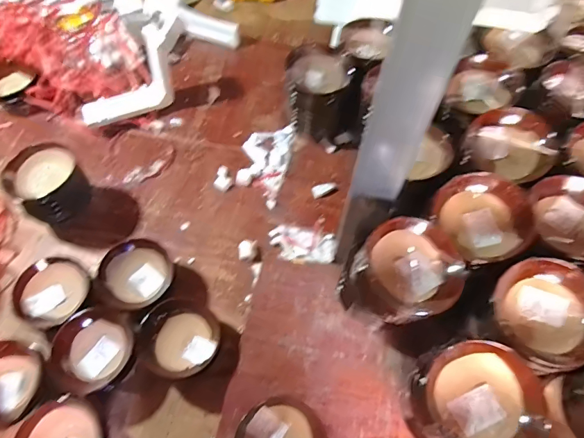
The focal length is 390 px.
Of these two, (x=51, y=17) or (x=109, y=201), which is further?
(x=51, y=17)

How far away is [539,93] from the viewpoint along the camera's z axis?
0.854 meters

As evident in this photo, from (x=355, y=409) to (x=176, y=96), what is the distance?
3.321ft

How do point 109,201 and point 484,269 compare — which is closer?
point 484,269

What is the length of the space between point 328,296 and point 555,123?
1.983 feet

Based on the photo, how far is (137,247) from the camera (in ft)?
2.884

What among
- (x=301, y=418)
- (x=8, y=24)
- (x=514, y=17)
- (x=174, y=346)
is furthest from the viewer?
(x=8, y=24)

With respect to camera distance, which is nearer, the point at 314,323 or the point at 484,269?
the point at 484,269

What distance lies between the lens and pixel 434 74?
0.481 metres

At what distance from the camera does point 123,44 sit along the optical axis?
3.949 feet

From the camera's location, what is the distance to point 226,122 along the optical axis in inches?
45.67

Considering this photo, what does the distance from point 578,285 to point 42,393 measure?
958mm

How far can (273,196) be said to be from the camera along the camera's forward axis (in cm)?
104.2

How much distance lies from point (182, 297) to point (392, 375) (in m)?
0.469

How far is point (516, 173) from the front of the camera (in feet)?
2.659

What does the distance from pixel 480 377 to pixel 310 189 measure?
59.5 centimetres

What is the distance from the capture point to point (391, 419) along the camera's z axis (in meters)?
0.775

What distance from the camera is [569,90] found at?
84.1cm

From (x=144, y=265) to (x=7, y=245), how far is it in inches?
14.75

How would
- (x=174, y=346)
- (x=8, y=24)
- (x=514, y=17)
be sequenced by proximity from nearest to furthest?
(x=174, y=346)
(x=514, y=17)
(x=8, y=24)

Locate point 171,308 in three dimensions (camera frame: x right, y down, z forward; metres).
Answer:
(-0.259, 0.191, 0.827)

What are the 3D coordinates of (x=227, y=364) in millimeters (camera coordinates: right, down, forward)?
(-140, 310, 834)

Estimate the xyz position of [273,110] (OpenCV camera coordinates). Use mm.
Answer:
(-61, -330, 1208)
